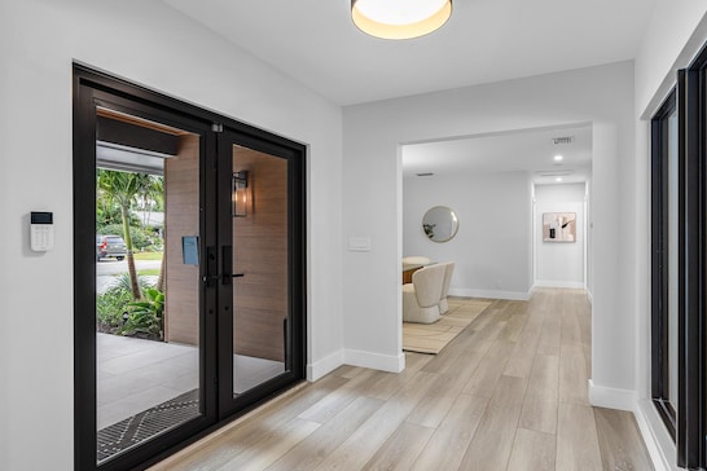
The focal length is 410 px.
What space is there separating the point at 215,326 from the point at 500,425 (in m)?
2.00

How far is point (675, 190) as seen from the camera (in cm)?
222

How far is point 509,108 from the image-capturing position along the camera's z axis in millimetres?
3356

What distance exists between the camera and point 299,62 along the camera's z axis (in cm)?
306

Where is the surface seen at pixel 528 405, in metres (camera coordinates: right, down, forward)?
(1.30, 1.27, 3.02)

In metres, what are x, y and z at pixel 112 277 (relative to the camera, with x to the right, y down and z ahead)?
(-1.26, 0.22, 2.14)

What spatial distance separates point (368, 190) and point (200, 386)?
2.22 meters

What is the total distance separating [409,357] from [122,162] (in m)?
3.20

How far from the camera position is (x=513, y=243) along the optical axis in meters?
8.20

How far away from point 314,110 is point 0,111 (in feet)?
7.77

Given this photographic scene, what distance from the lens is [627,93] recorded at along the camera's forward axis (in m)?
2.99

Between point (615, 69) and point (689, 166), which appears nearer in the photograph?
point (689, 166)

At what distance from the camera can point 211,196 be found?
267cm

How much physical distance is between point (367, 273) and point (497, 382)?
1488 mm

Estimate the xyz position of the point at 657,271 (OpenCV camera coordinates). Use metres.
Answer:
(1.97, 0.23, 2.64)

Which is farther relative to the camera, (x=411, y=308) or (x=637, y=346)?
(x=411, y=308)

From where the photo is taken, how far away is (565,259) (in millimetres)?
9565

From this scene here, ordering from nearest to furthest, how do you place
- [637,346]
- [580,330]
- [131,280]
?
[131,280], [637,346], [580,330]

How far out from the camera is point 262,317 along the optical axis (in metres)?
3.16

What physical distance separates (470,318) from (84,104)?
5550mm

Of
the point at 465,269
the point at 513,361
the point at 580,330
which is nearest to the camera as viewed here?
the point at 513,361

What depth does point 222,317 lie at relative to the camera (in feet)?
8.94

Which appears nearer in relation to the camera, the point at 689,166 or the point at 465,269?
the point at 689,166
